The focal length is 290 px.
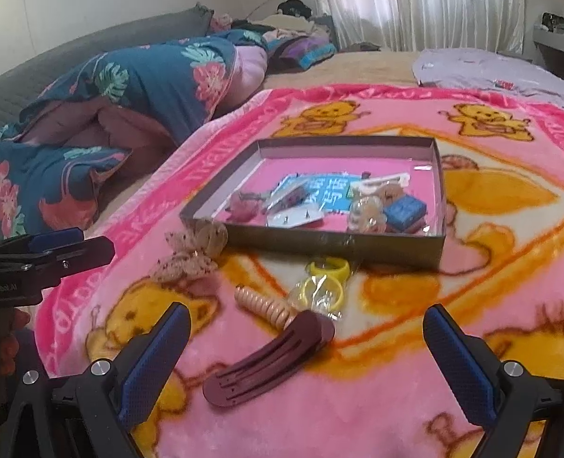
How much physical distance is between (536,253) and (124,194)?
2.486 ft

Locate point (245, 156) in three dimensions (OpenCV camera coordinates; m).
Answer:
(-0.063, -0.122, 0.473)

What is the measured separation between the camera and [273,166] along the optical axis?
1.564 feet

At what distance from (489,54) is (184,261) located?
1783 mm

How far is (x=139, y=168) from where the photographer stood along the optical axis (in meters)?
0.69

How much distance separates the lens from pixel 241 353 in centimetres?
21.9

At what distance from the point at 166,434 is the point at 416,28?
115.24 inches

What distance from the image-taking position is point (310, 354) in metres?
0.19

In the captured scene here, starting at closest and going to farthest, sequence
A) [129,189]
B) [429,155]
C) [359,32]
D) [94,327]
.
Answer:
[94,327] < [429,155] < [129,189] < [359,32]

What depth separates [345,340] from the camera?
0.692 feet

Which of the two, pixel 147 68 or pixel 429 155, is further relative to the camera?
pixel 147 68

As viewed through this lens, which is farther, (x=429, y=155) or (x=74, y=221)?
(x=74, y=221)

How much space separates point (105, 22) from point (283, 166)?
180.1cm

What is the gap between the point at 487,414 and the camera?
0.165ft

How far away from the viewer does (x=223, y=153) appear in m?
0.59

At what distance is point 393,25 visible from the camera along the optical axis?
79.30 inches

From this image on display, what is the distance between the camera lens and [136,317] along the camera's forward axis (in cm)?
27.3

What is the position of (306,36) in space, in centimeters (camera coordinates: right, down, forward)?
(11.7, -110.5, 139.0)

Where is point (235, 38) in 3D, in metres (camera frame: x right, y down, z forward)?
(-0.216, -0.807, 1.026)

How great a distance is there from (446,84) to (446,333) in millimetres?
817

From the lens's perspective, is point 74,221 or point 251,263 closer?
point 251,263

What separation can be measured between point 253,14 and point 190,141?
2551mm

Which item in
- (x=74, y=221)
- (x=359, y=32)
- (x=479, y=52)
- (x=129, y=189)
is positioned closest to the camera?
(x=74, y=221)
